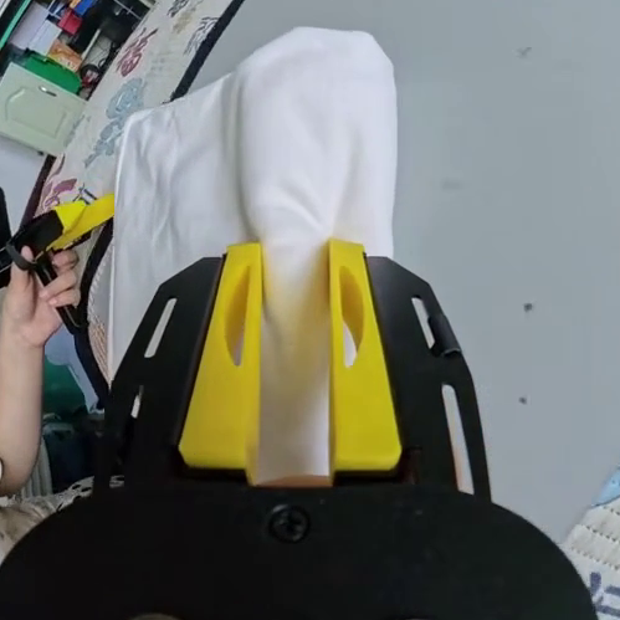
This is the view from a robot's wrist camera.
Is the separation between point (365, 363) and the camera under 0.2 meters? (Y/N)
Y
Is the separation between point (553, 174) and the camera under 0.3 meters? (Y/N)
Y
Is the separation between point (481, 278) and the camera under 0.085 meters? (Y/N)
N
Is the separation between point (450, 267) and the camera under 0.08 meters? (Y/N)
N
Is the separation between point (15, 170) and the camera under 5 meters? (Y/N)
Y
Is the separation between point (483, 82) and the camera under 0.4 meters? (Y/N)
Y
